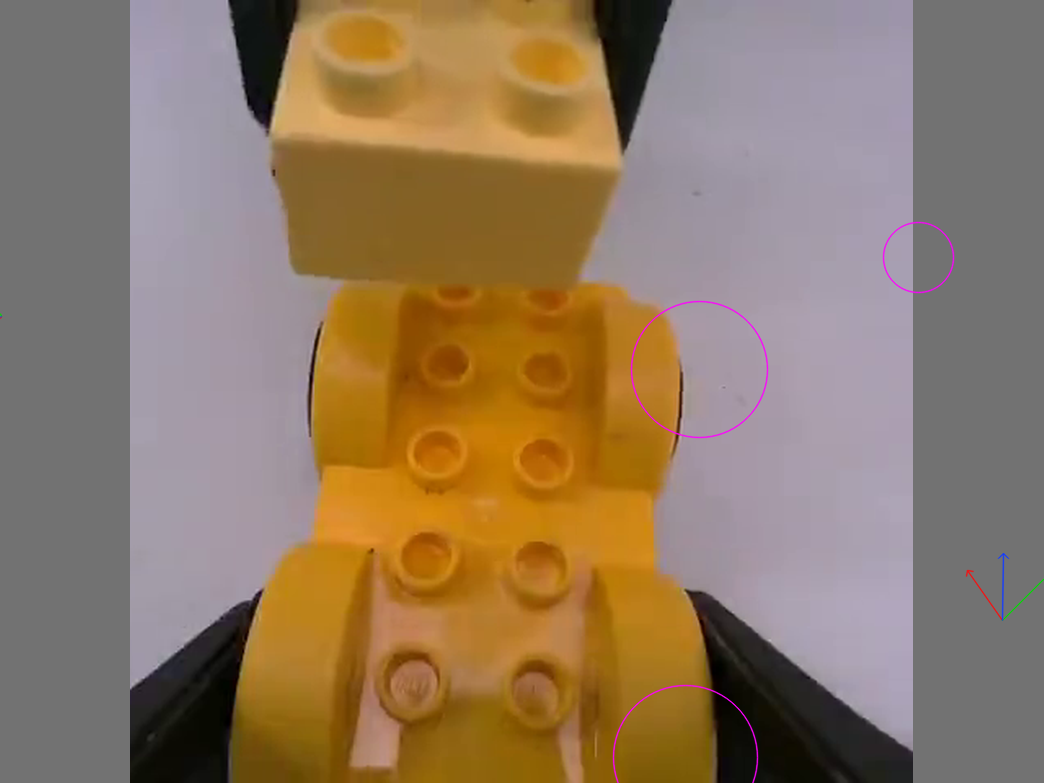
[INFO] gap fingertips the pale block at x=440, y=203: 6 centimeters
